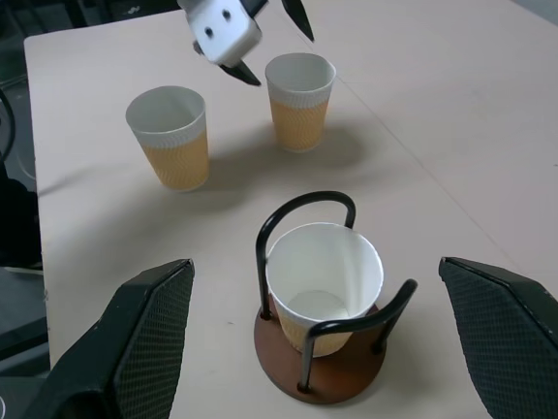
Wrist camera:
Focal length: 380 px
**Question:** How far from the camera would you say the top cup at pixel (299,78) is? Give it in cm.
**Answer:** 40.4 cm.

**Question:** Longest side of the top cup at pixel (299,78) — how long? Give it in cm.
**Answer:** 10.2 cm.

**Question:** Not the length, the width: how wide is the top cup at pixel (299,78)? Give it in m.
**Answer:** 0.058 m.

